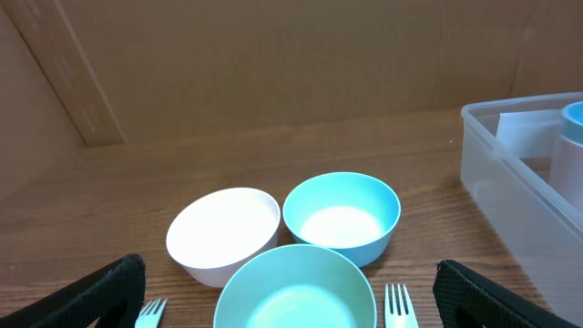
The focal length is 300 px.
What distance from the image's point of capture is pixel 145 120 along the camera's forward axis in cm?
62.2

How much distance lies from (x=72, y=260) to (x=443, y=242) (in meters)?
0.434

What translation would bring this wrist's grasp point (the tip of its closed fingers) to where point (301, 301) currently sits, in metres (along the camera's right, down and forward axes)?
(0.009, 0.089, 0.170)

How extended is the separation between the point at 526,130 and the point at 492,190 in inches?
4.39

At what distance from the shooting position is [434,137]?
19.36 inches

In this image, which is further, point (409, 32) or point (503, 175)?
point (409, 32)

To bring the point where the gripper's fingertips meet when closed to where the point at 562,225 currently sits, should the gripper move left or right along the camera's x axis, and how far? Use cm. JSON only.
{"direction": "right", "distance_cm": 18.6}

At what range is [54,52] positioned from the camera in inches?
21.87

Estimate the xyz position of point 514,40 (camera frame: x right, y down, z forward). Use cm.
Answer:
(38.8, -21.8, 51.2)

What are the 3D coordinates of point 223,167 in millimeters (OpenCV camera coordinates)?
(-118, 4, 508)

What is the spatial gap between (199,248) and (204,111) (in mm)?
342

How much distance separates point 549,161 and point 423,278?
0.801 ft

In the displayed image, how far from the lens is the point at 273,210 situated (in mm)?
334

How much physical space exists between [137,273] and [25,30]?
688 mm

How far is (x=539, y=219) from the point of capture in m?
0.226

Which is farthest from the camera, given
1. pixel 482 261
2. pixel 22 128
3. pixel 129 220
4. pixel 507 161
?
pixel 22 128

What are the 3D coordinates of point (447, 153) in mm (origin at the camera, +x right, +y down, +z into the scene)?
(235, -18, 446)

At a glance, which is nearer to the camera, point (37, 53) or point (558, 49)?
point (558, 49)

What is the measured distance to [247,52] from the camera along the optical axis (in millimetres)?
540

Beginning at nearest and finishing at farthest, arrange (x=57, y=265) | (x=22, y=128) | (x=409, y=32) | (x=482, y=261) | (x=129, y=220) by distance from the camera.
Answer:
(x=482, y=261), (x=57, y=265), (x=129, y=220), (x=409, y=32), (x=22, y=128)

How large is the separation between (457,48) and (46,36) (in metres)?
0.751

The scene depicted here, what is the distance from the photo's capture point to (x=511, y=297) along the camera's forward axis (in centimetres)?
6.8

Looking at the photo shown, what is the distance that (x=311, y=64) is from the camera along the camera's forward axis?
21.54 inches

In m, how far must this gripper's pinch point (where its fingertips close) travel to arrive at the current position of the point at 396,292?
0.211

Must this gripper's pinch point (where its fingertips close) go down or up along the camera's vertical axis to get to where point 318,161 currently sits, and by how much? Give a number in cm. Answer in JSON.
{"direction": "up", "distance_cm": 3.9}

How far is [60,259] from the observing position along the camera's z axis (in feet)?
1.199

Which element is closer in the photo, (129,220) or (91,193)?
(129,220)
